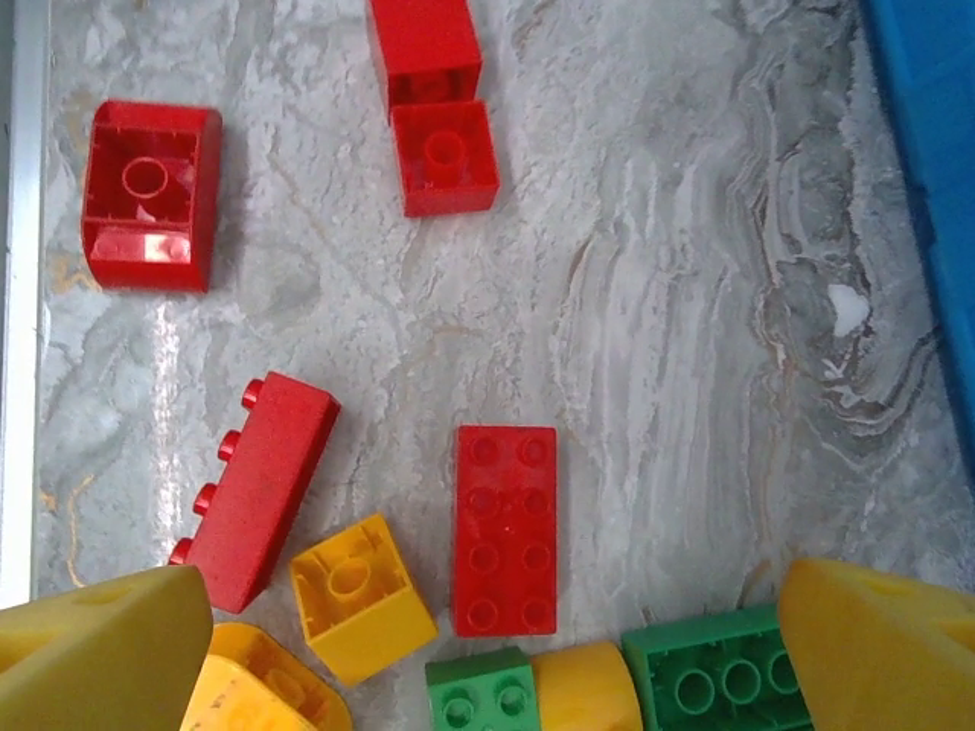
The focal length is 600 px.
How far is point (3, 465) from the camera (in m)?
0.181
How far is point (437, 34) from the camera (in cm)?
19.2
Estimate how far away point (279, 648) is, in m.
0.183
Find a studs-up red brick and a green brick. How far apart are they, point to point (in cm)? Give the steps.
Studs-up red brick: at (506, 533), depth ~ 18.3 cm
Green brick: at (482, 692), depth ~ 17.7 cm
Difference across the image ~ 4.7 cm
Depth difference = 18.3 - 17.7 = 0.6 cm
Total distance = sqrt(difference across the image**2 + depth difference**2) = sqrt(4.7**2 + 0.6**2) = 4.7 cm
